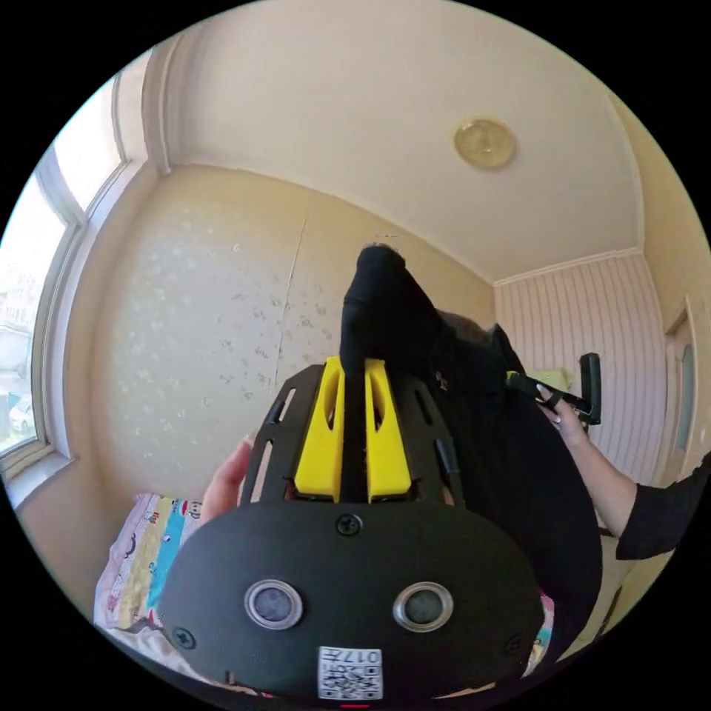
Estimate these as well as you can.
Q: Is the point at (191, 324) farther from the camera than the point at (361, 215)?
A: no
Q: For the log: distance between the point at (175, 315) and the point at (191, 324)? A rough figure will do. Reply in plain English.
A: The direct distance between the point at (175, 315) and the point at (191, 324) works out to 5 inches.
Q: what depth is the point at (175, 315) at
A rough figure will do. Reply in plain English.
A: The range from the camera to the point at (175, 315) is 39 inches.
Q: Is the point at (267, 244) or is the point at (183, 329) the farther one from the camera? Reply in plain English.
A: Between the point at (267, 244) and the point at (183, 329), the more distant from the lens is the point at (267, 244).
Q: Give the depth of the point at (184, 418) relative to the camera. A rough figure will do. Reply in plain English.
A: Along the camera's viewing axis, the point at (184, 418) is 41 inches out.
